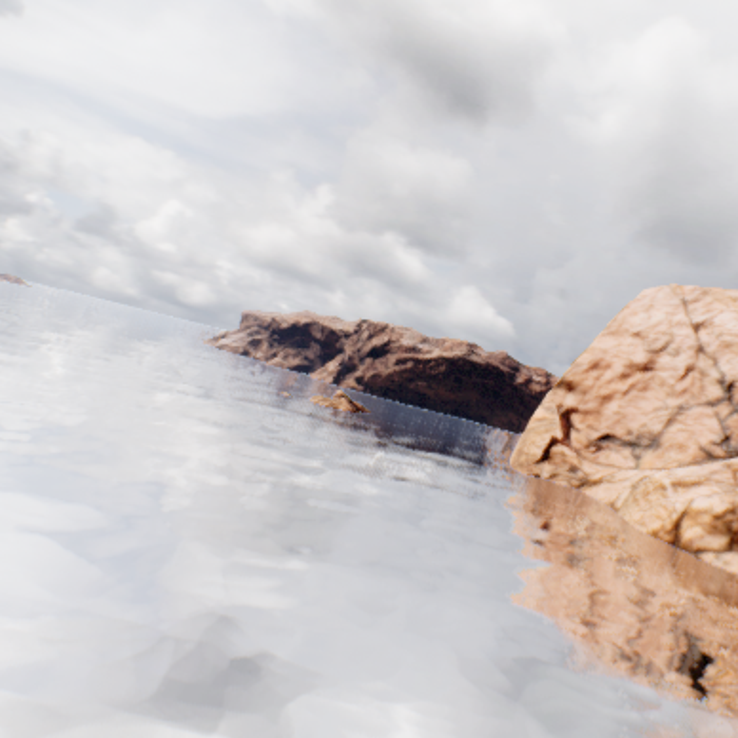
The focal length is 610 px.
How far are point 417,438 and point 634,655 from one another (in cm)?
5061

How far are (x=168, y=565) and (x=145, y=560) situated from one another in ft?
2.48

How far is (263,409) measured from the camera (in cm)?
6555

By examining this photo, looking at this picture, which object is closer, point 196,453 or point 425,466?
point 196,453

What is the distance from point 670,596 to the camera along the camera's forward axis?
3133 cm

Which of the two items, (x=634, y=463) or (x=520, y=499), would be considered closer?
(x=520, y=499)

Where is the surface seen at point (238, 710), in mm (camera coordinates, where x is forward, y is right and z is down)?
(15008, -2632, 7207)

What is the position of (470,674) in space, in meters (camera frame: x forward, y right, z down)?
(18.82, 3.10, 8.59)

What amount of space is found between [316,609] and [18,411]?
26190 mm

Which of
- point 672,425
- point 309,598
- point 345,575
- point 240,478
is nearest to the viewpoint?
point 309,598

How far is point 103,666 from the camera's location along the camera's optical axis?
1566 cm

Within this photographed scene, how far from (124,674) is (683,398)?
6805 cm

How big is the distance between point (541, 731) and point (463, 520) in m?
21.0

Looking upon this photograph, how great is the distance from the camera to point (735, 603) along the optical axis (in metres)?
32.6

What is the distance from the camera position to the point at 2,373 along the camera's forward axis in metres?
50.2

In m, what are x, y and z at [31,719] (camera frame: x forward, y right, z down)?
(13.52, -6.12, 6.36)

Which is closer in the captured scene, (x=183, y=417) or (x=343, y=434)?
(x=183, y=417)

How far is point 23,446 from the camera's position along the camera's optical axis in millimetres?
32045

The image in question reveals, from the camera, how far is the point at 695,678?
2190cm

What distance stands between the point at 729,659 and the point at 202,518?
2184 centimetres

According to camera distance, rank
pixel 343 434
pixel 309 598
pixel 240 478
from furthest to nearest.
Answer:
pixel 343 434 > pixel 240 478 > pixel 309 598

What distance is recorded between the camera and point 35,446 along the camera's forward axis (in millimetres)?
32495

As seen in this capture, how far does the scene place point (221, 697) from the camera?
15.3 m
